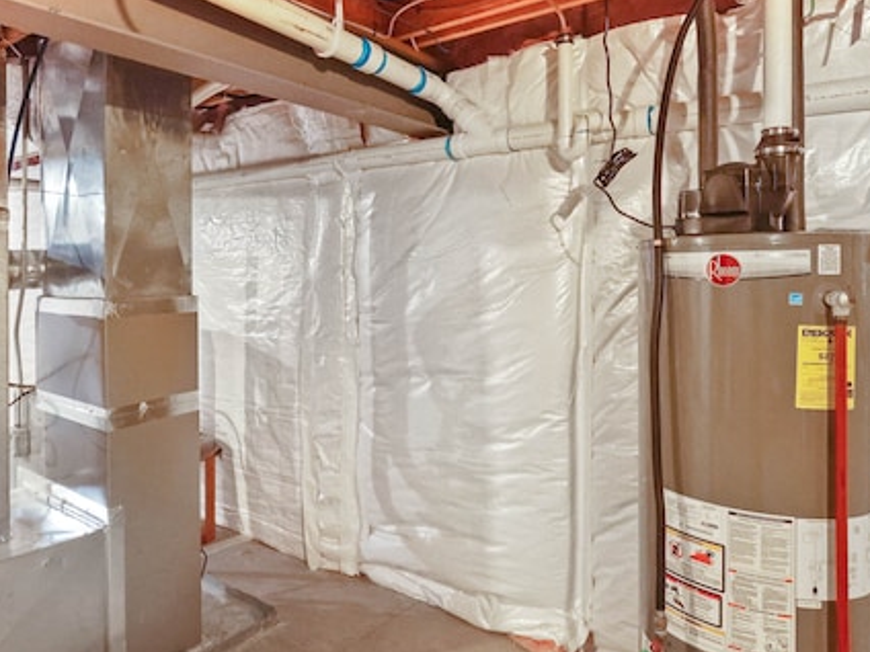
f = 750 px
Query: How big is the depth gap between the spot at pixel column 117, row 447 and the yellow warning label at pixel column 819, row 368? Use metres.
Result: 0.80
Query: Estimate the distance from the camera to the white warning label at pixel column 731, row 583. Use metres.
Result: 1.74
Query: Is distance camera to the spot at pixel column 786, row 130 smaller than 0.9 metres?
Result: No
